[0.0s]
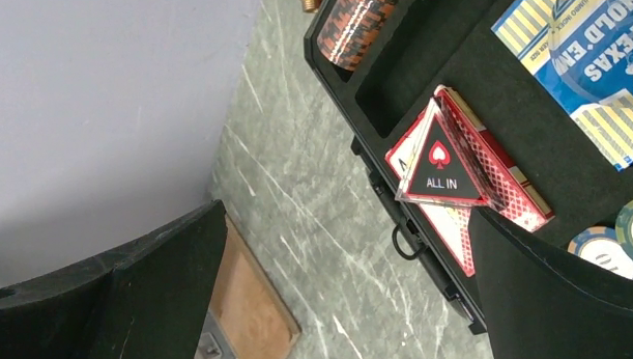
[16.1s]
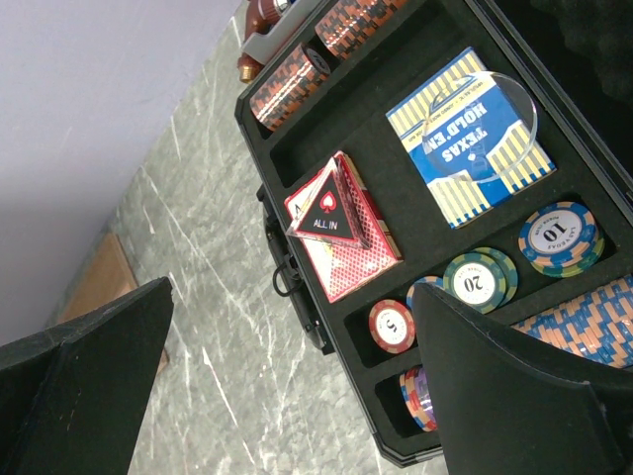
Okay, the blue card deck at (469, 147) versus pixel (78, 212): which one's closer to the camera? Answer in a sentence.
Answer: The blue card deck at (469, 147) is the nearer one.
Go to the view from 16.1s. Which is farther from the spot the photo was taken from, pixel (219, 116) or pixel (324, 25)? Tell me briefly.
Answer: Pixel (219, 116), I'd say.
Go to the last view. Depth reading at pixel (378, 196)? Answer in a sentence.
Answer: The depth is 30.2 cm.
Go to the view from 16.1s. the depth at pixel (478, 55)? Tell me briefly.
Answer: Depth: 25.8 cm.
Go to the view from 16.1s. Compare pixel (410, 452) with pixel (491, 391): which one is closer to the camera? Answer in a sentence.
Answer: Pixel (491, 391) is nearer.
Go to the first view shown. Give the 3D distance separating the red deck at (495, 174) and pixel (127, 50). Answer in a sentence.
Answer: The distance is about 36.8 cm.
